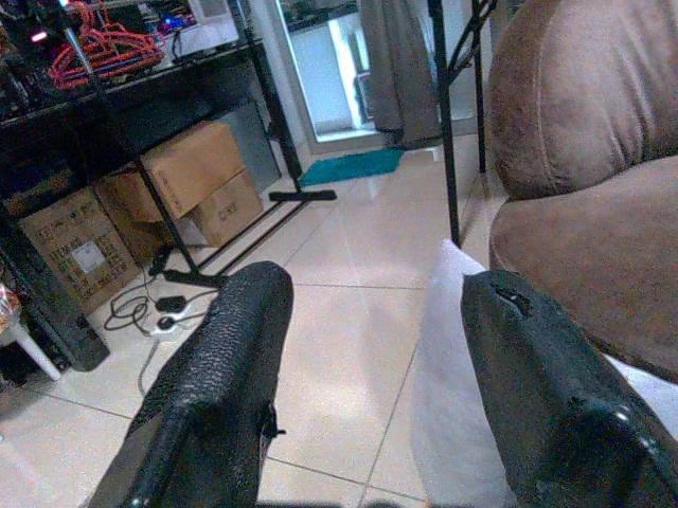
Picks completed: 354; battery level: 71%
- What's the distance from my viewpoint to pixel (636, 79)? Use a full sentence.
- In camera coordinates, pixel (636, 79) has a depth of 66.7 centimeters.
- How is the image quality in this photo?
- The photo is grainy and a little soft, with bright light coming from the door at the back.
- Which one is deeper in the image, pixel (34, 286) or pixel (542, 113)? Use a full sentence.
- Between pixel (542, 113) and pixel (34, 286), the greater distance from the camera belongs to pixel (34, 286).
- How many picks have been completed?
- 354 picks
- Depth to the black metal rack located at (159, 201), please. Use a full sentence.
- The black metal rack located at (159, 201) lies at roughly 135.0 centimeters from the camera.
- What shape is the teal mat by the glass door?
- Roughly rectangular
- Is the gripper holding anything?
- No, there is nothing held between the two black fingers.
